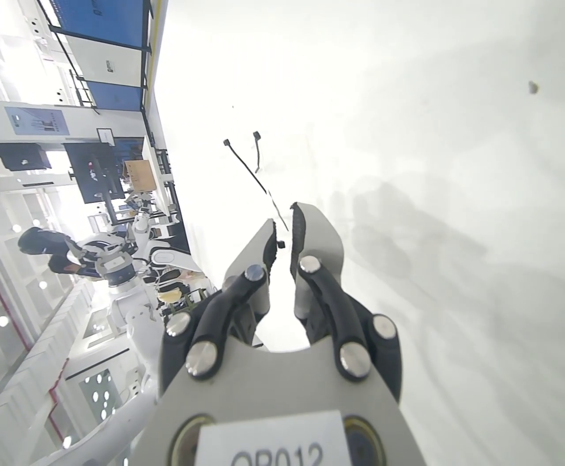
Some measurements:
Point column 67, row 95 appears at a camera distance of 3.524 m.
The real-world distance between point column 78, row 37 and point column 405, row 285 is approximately 3.998 m.
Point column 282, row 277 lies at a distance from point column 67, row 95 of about 5.681 m.
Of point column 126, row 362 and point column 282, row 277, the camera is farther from point column 126, row 362.
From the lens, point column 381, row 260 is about 0.128 m away.
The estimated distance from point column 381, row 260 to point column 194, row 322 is 0.112 m.
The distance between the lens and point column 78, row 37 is 2.272 m.
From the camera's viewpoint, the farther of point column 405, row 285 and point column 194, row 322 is point column 405, row 285.
